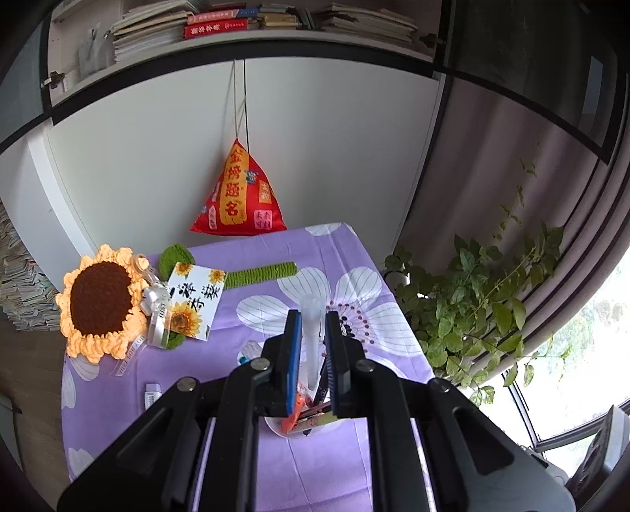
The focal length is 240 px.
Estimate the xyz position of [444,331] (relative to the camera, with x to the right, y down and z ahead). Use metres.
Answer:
(0.263, 0.151, 0.429)

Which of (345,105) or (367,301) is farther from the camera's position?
(345,105)

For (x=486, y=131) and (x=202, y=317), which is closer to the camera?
(x=202, y=317)

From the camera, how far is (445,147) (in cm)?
64.7

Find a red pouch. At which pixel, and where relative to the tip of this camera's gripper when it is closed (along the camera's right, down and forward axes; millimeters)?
[238,201], offset (-149, -143, 309)

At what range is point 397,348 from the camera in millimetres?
303

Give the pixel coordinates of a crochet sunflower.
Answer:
[100, 303]

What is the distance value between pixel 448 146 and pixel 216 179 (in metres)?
0.694

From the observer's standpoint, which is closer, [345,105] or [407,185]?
[345,105]

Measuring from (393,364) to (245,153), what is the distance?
46.0 cm

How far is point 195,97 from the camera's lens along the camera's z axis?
0.367 metres

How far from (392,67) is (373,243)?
0.627m

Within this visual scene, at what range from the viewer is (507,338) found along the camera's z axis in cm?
45.5

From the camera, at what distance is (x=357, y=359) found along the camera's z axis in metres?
0.084

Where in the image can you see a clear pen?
[313,346]

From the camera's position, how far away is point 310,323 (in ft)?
0.399

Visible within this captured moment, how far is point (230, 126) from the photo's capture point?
0.446 m

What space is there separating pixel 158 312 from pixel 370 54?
66.1 centimetres

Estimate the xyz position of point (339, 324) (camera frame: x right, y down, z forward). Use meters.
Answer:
(0.010, 0.031, 0.108)

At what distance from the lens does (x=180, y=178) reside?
19.08 inches

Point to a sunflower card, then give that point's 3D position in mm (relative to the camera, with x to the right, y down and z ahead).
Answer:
[197, 299], at (-165, 58, 302)
